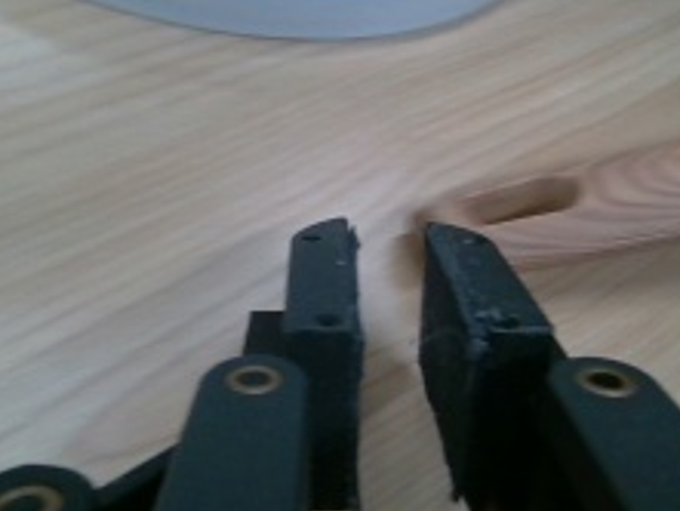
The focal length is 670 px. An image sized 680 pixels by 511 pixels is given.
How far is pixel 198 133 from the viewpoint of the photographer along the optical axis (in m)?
0.12

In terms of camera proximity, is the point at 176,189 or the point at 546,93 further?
the point at 546,93

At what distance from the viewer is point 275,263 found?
0.12 metres

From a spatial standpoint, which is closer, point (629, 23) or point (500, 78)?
point (500, 78)

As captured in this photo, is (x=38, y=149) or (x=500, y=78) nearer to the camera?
(x=38, y=149)

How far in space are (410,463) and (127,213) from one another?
6.1 cm

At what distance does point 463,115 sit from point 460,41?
22 millimetres

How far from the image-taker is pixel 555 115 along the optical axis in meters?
0.15

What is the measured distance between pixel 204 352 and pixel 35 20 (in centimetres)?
7.3

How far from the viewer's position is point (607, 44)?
173 mm

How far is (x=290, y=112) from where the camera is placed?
13.1 centimetres

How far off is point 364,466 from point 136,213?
5.5 centimetres

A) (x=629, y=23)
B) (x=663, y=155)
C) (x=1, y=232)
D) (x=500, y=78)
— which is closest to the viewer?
(x=1, y=232)

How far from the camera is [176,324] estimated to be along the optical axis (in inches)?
4.10

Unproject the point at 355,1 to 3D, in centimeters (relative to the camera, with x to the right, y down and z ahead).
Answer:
(0.3, -5.2, 13.8)

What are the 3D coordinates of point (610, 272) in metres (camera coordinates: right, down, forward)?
(0.054, 0.003, 0.136)

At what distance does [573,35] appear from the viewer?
0.17m

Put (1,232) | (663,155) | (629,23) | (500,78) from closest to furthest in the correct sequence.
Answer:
1. (1,232)
2. (663,155)
3. (500,78)
4. (629,23)

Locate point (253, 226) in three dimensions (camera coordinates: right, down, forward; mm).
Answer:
(-15, -5, 117)

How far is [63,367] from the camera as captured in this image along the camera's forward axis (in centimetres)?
9.6

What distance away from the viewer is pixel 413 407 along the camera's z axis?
0.358ft

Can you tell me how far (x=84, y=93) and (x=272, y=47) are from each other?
0.04m

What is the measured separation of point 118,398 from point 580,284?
88mm
